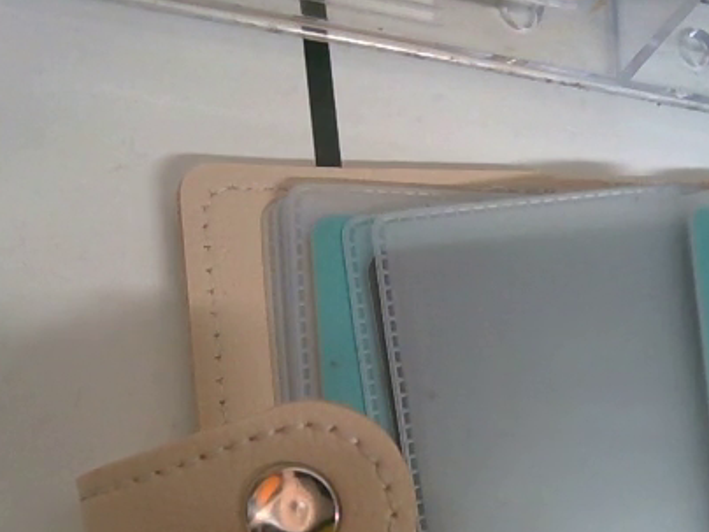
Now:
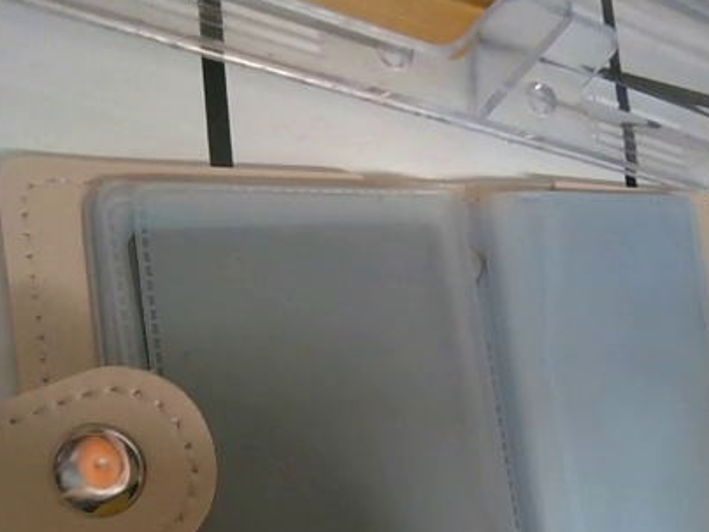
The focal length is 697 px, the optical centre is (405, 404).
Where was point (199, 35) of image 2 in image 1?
[300, 15]
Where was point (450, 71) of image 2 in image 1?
[586, 26]
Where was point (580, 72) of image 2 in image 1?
out of view
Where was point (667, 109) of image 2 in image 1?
out of view
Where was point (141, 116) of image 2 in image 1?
[239, 113]
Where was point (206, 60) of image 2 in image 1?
[308, 42]
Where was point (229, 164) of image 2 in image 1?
[336, 158]
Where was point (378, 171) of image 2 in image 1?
[504, 152]
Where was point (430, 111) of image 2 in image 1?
[564, 76]
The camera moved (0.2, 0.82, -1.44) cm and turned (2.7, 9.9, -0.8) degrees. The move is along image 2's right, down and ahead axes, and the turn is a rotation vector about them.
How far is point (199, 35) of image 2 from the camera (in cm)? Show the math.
Same point in image 1: (300, 15)
Lens distortion: small
With the camera's turn undone = (300, 15) rotated by (-2.7, -9.9, 0.8) degrees = (182, 40)
Disparity in x = 182 - 199 = -17 px
Pixels from centre = 182 - 405 = -223 px
Depth = (focal length * move right - pixels from centre * move ahead) / disparity = (697 * 0.2 - (-223) * (-1.44)) / (-17) = (139.4 - 321.12) / (-17) = -181.72 / (-17) = 10.7 cm
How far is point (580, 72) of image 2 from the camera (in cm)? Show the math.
Same point in image 1: out of view, so can't triangulate
Depth by eye ≈ 16.1 cm
